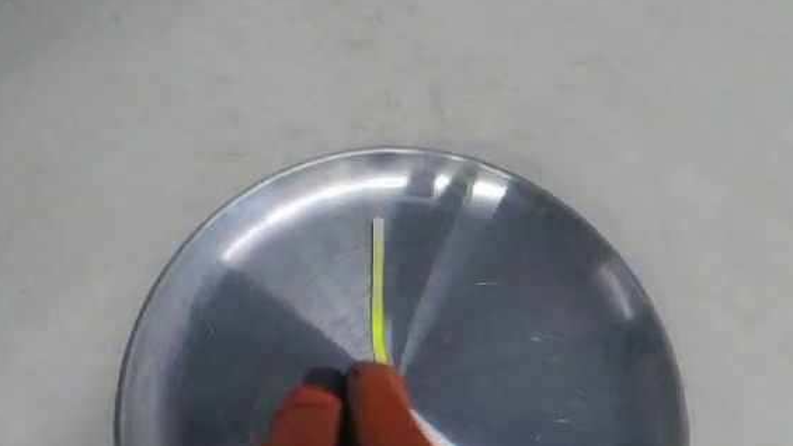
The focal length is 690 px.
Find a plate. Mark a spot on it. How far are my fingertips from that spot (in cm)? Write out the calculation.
Where the fingertips would meet: pixel (345, 416), depth: about 12.0 cm
Plate: pixel (529, 348), depth: about 33.3 cm
Ahead = object depth - fingertip depth = 33.3 - 12.0 = 21.3 cm
Right of the fingertips: about 8.8 cm
Down from the fingertips: about 2.4 cm
Distance = sqrt(ahead^2 + right^2 + down^2) = sqrt(21.3^2 + 8.8^2 + 2.4^2) = 23.2 cm
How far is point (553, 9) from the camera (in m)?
0.421
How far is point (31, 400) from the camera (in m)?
0.340
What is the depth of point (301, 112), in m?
0.398
